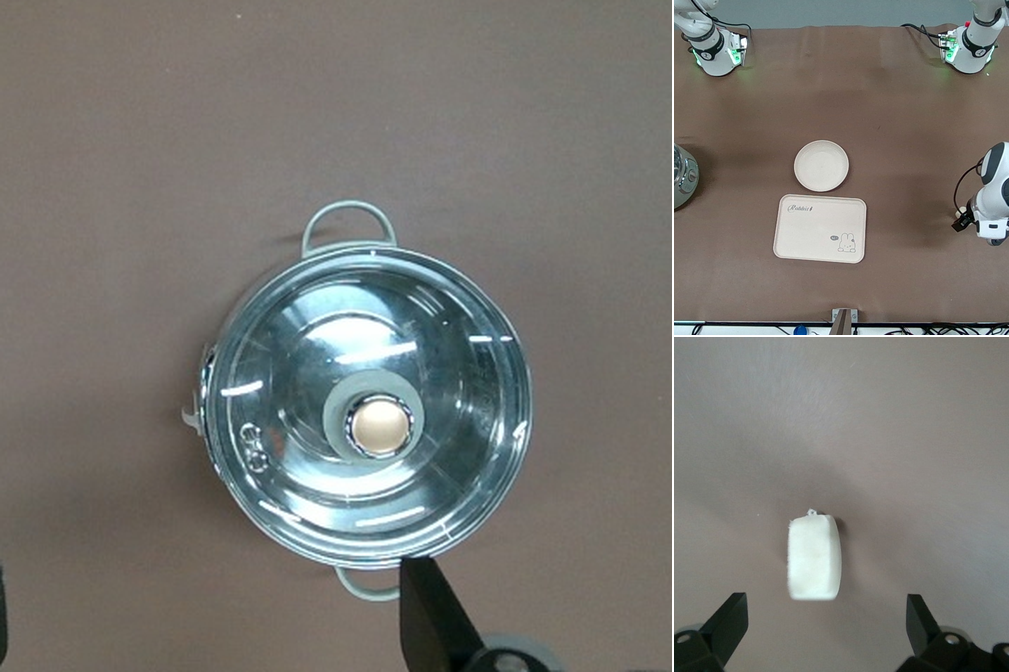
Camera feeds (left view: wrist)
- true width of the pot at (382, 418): 10 in.
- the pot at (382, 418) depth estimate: 18 in.
